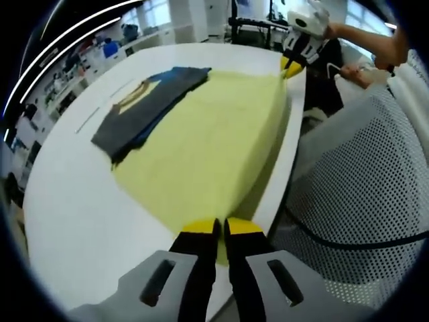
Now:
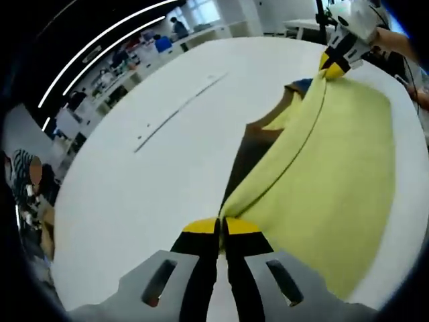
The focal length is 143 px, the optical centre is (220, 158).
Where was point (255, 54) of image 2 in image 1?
[156, 62]
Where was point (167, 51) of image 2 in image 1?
[113, 57]
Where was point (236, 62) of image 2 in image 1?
[140, 70]
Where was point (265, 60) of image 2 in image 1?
[158, 65]
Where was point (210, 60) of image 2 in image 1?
[129, 69]
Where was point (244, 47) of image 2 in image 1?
[156, 56]
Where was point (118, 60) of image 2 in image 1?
[71, 63]
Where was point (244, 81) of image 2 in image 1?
[135, 83]
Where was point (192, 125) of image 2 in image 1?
[102, 112]
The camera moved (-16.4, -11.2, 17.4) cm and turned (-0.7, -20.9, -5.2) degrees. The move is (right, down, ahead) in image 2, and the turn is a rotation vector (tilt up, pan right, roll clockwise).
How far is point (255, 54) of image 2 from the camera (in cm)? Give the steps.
In image 1: (156, 62)
Lens distortion: too large to triangulate
Estimated depth ≈ 34.9 cm
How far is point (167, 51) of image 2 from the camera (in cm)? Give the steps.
In image 1: (113, 57)
Lens distortion: too large to triangulate
Estimated depth ≈ 159.6 cm
